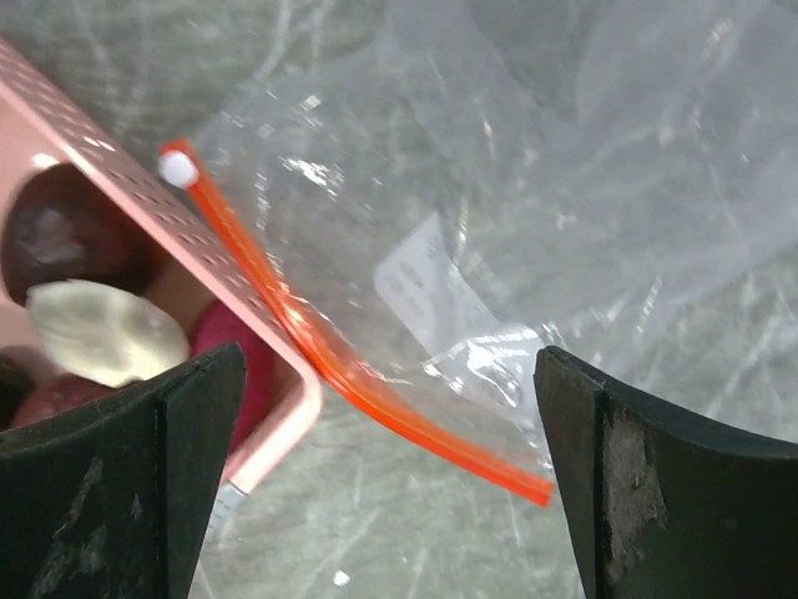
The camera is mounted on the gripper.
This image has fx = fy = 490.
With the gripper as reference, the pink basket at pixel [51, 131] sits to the left.
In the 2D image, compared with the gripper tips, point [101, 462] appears lower.
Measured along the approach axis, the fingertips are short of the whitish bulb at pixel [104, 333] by 0.054 m.
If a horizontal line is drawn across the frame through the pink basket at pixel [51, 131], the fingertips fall below it.
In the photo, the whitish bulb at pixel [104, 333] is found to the left of the gripper.
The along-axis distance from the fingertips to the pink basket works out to 0.098 m.
